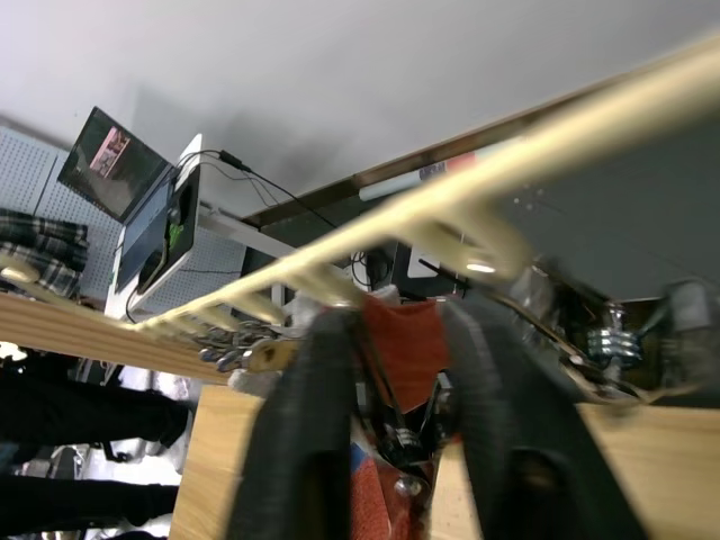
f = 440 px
[request] Depth to the surface at column 159, row 170, please.
a) 47.0 inches b) 76.8 inches c) 28.8 inches d) 125.5 inches
[reply] a)
[request] How far back from the surface at column 563, row 74 is the surface at column 119, row 151 along the optical axis?
a) 16.9 inches b) 9.8 inches c) 29.0 inches
[reply] b)
[request] Determine the distance from the surface at column 374, row 171 to the surface at column 119, row 151.
a) 8.6 inches b) 15.8 inches c) 4.7 inches d) 28.9 inches
[reply] d)
[request] Find the distance between the surface at column 501, row 129 and the camera.
a) 22.4 inches b) 11.3 inches c) 44.3 inches d) 5.7 inches
[reply] c)
